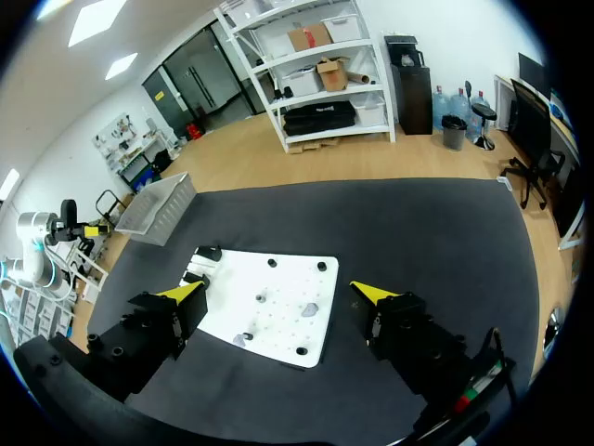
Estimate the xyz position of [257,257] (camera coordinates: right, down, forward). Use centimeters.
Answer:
(-4.5, 7.0, 32.9)

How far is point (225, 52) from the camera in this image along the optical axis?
2.55 m

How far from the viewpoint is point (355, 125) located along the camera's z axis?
165.9 centimetres

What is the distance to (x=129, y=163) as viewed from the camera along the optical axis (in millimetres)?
2854

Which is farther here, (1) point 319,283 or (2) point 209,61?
(2) point 209,61

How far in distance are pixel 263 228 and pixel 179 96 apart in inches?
183.61

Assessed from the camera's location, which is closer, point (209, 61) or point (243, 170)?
point (243, 170)

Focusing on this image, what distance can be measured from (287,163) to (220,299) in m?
1.74

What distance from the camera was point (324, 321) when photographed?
0.22m

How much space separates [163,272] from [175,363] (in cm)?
23.1

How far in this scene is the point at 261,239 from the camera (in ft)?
1.19

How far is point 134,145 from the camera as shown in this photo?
10.320ft

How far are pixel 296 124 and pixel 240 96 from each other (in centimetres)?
231.5

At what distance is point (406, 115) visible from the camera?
1.42 meters

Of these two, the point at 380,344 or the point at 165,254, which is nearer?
the point at 380,344

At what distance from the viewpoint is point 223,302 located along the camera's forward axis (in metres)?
0.29

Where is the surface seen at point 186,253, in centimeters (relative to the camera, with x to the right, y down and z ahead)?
(-23.0, 8.5, 41.6)

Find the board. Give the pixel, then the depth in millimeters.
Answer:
(278, 326), 237 millimeters
